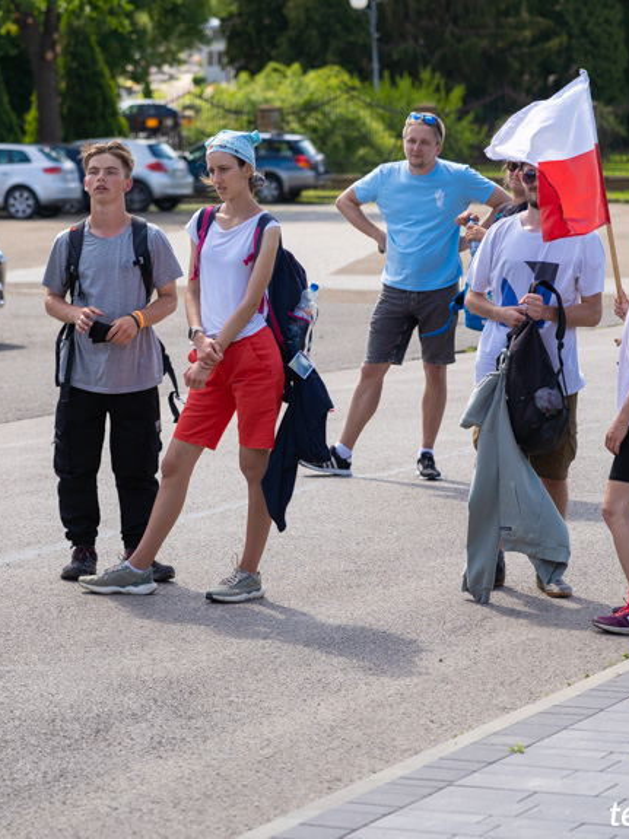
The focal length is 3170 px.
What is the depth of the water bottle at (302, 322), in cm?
1373.5
